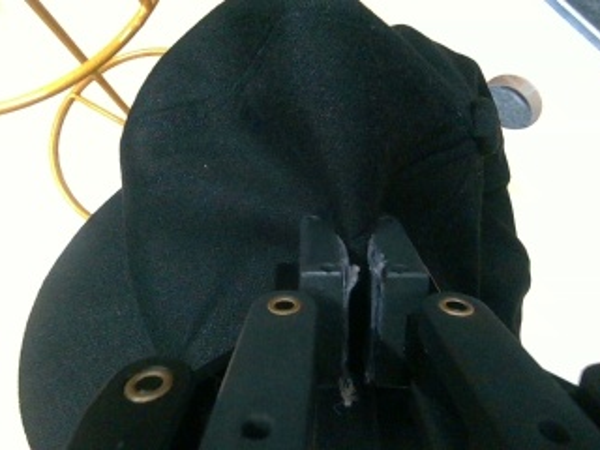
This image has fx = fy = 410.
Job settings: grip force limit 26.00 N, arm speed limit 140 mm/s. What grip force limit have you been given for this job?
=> The grip force limit is 26.00 N.
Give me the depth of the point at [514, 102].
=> 13 in, roughly.
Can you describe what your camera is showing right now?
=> My black gripper is over a dark cap on a white surface, with a yellow wire-like object at the upper left and a small round grey item at the right.
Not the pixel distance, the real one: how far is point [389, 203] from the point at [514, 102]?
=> Somewhere around 11 in.
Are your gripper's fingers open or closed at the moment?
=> Slightly open, with a narrow gap.
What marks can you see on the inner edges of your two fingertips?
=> The inner edges have rough, whitish-grey scuffs or residue on them.
